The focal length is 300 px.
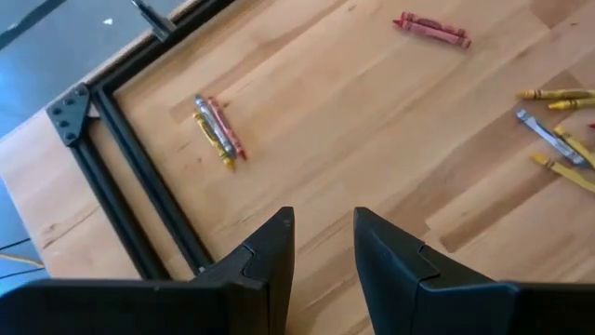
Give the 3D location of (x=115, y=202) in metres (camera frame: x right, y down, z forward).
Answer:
(-0.218, 0.038, 0.355)

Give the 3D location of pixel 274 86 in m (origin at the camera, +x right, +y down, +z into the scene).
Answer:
(-0.030, -0.103, 0.371)

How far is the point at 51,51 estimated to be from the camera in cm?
144.6

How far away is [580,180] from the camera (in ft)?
1.021

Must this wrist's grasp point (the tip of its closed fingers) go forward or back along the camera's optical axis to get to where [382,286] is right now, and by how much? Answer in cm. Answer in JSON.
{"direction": "back", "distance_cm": 3.2}

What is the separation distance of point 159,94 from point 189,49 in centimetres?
7.0

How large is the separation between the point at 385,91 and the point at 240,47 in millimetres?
190

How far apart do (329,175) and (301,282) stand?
0.124m

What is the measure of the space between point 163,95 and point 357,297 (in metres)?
0.340

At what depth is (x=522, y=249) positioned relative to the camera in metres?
0.312

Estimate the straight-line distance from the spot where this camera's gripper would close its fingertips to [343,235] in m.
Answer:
0.237

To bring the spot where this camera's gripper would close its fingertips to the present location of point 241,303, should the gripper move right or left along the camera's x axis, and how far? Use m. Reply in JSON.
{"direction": "left", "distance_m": 0.017}

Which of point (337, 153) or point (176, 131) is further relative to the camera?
point (176, 131)

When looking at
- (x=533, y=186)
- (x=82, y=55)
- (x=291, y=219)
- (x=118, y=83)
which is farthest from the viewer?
(x=82, y=55)

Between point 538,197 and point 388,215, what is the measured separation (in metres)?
0.158

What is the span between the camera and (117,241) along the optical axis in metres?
0.361

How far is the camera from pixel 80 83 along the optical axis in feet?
1.238

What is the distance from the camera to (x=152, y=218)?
359mm

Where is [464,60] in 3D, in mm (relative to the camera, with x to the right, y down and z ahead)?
(191, -128, 346)

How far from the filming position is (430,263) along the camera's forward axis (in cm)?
6.5

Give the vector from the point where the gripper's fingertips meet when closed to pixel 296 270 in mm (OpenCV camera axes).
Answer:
(-14, 93, 228)

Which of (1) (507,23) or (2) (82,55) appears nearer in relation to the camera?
(1) (507,23)

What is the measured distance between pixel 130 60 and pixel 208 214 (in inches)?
8.79

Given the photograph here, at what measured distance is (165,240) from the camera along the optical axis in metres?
0.353

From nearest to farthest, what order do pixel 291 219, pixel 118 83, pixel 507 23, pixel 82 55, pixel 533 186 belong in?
pixel 291 219
pixel 533 186
pixel 507 23
pixel 118 83
pixel 82 55

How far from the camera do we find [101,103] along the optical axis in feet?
1.235
